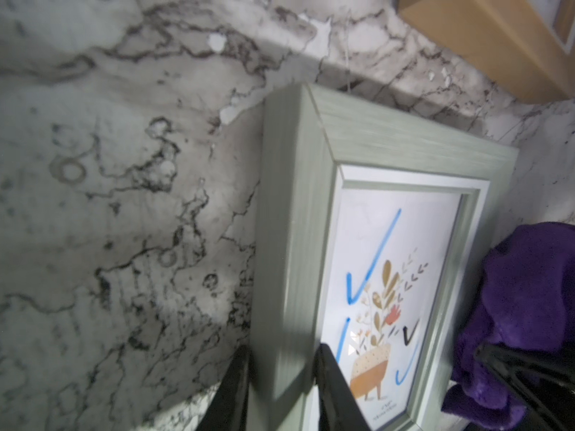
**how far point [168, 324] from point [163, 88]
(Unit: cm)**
6 cm.

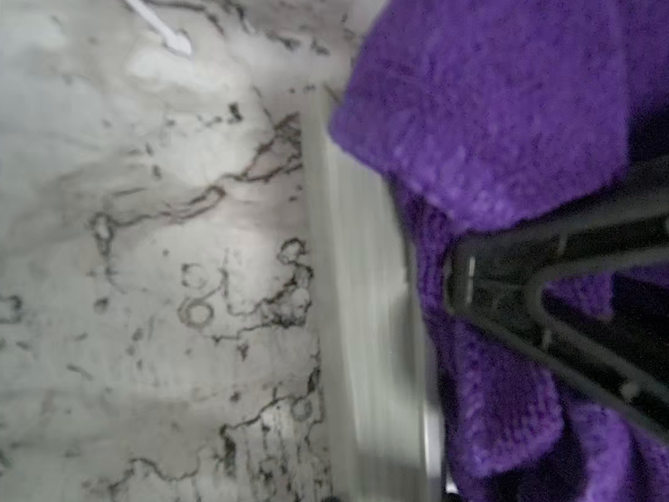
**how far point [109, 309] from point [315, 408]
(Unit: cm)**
4 cm.

